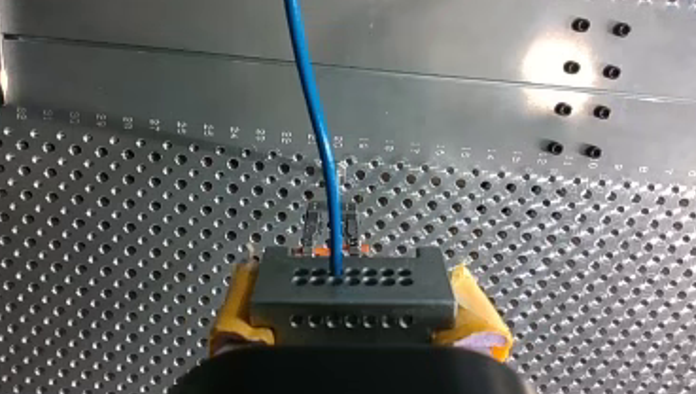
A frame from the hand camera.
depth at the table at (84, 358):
49.2 cm
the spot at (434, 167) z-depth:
44.7 cm
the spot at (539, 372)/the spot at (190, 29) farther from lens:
the spot at (539, 372)
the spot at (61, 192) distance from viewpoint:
44.7 cm
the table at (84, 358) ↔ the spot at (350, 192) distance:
27.5 cm
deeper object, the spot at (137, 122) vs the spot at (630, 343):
the spot at (630, 343)
